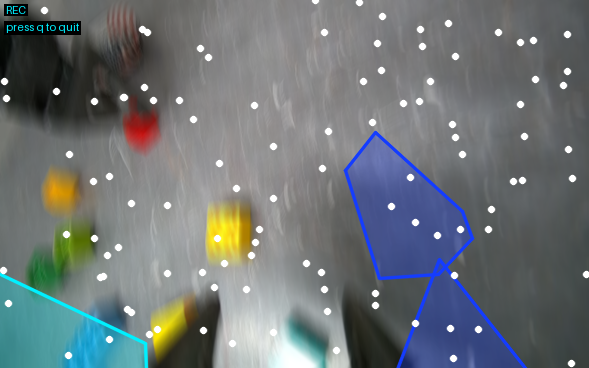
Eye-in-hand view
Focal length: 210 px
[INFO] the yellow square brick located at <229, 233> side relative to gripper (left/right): Left
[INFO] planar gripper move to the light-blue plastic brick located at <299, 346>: 10mm right and 63mm down
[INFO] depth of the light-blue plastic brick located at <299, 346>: 137mm
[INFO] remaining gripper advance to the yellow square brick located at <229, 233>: 70mm
